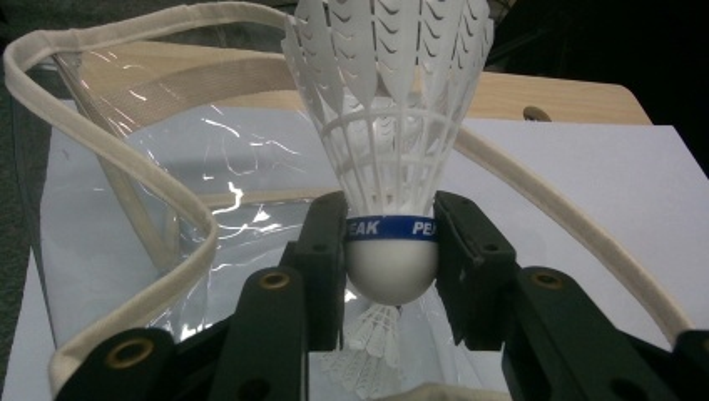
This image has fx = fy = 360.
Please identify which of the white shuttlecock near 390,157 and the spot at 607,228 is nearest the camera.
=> The white shuttlecock near 390,157
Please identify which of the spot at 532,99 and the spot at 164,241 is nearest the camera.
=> The spot at 164,241
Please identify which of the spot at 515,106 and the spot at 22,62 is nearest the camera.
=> The spot at 22,62
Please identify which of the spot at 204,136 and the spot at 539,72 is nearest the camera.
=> The spot at 204,136
